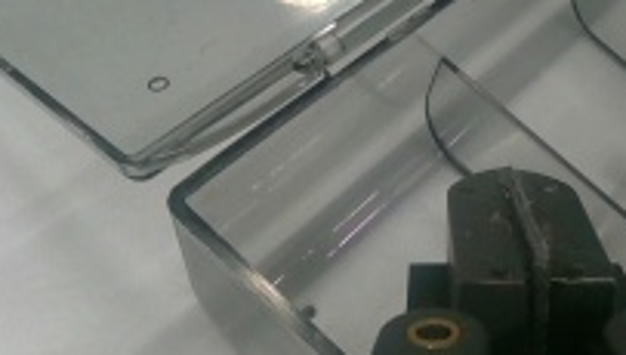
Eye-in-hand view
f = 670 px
20 cm — is the surface at (134, 338) closer than that to the camera? Answer yes or no.
Answer: Yes.
How far does the surface at (408, 78) sit from the surface at (359, 87) in cm? Use a full sentence.
Answer: The surface at (359, 87) and the surface at (408, 78) sit about 1.3 cm from each other.
Tell me the distance between the surface at (522, 44) and the surface at (615, 1). (in cm) Use a full sentence.
Answer: The surface at (522, 44) and the surface at (615, 1) are 3.7 cm apart.
Find the distance between the surface at (359, 87) and the camera. (in cm) Use a full sentence.
Answer: The camera sees the surface at (359, 87) at a depth of 15.5 cm.
